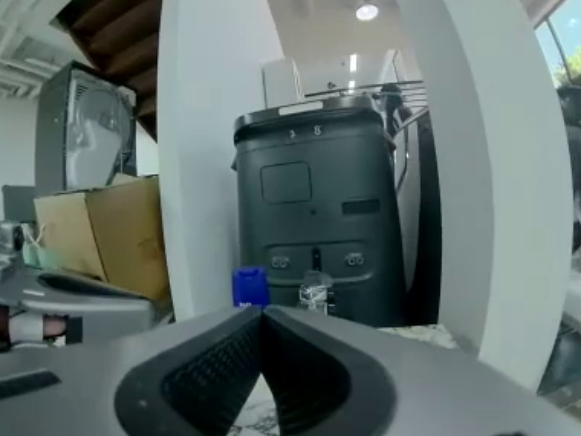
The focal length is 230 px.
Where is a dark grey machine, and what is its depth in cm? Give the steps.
Position in the image: (318, 205)
Opposite edges: (238, 218), (396, 209)
Apparent size = √((396 - 238)² + (218 - 209)²) = 158 px
Actual size ≈ 51.6 cm
Depth = focal length × actual size / apparent size = 230 × 51.6 / 158 = 75.1 cm
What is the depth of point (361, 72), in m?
4.99
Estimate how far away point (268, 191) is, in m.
0.74
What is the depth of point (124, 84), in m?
1.49
